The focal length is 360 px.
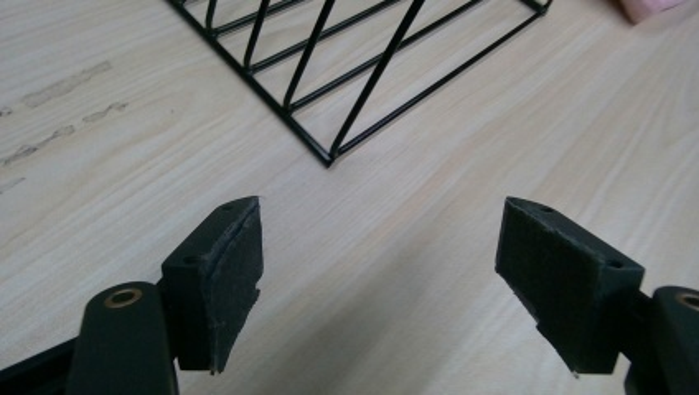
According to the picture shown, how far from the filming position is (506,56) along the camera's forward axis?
21.5 cm

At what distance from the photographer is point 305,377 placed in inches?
4.96

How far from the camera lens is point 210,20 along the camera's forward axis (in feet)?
0.623

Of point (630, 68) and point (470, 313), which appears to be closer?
point (470, 313)

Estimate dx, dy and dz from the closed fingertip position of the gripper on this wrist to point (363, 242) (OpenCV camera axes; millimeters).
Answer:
(-4, 12, 37)

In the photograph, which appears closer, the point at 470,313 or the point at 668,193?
the point at 470,313

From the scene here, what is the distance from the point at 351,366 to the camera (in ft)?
0.426

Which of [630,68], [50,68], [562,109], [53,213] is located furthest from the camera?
[630,68]

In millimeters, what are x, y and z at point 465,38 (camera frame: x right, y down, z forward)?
(71, -97, 217)

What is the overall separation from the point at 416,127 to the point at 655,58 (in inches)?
7.24

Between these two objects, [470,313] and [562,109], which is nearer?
[470,313]

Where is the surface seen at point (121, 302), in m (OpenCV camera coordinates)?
(-0.041, 0.019, 0.064)

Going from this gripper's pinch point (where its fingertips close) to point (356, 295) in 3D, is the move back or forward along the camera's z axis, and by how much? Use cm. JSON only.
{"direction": "forward", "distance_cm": 2.8}

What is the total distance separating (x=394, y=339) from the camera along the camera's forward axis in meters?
0.136

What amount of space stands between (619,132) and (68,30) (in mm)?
298

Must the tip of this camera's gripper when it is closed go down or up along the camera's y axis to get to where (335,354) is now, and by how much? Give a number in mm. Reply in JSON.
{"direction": "down", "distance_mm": 50}

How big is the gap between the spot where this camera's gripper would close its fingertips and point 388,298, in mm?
44

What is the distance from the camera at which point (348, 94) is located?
185 mm

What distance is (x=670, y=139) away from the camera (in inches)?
7.99

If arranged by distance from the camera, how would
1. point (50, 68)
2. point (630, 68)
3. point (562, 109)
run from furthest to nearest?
point (630, 68), point (562, 109), point (50, 68)

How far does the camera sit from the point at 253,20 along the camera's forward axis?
0.199 meters

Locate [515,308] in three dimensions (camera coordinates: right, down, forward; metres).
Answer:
(0.068, 0.046, 0.147)

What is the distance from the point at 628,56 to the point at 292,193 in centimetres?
23.7

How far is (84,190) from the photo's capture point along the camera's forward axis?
0.144 metres

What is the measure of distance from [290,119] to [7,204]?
0.381ft

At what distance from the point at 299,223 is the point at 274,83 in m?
0.078

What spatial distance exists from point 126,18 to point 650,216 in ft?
0.947
